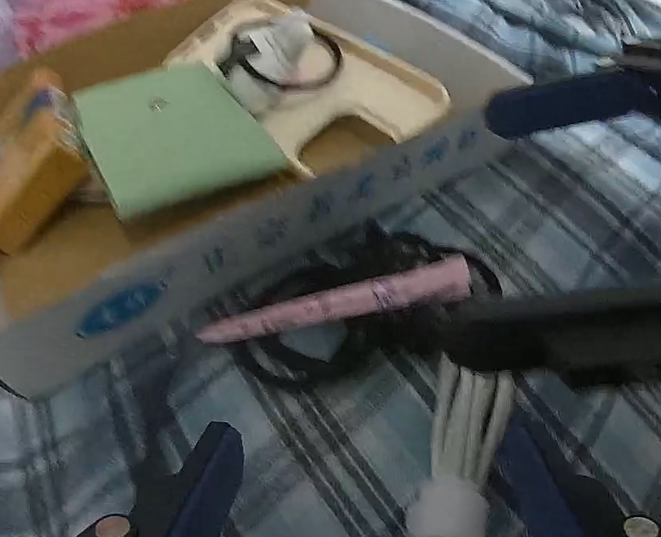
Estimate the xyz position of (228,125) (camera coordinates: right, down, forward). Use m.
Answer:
(-0.042, -0.058, 0.192)

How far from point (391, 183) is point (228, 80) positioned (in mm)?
94

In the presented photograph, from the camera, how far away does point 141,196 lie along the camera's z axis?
162 mm

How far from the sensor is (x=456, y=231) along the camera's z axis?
0.19m

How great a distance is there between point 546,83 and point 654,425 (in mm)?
122

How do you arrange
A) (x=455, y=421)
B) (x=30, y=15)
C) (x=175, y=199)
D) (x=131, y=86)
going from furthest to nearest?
1. (x=30, y=15)
2. (x=131, y=86)
3. (x=175, y=199)
4. (x=455, y=421)

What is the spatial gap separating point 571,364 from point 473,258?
0.306ft

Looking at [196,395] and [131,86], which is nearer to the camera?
[196,395]

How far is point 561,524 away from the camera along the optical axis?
0.07 m

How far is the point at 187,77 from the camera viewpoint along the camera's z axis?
0.21m

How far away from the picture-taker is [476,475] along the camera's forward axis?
0.359 ft

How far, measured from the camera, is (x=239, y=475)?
0.11 meters

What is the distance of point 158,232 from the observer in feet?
0.60

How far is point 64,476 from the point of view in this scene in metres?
0.12

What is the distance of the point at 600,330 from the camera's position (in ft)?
0.25

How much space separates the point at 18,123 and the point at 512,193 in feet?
0.74

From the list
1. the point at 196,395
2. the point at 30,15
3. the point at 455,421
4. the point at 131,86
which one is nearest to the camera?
the point at 455,421

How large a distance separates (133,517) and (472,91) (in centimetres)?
22.6

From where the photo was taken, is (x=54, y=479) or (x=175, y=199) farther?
(x=175, y=199)

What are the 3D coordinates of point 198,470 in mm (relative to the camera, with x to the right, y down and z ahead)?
(-27, 40, 91)

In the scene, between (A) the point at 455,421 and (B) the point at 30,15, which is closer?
(A) the point at 455,421

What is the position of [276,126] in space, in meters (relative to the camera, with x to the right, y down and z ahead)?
(-0.025, -0.064, 0.214)

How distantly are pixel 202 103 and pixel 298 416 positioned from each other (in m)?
0.14
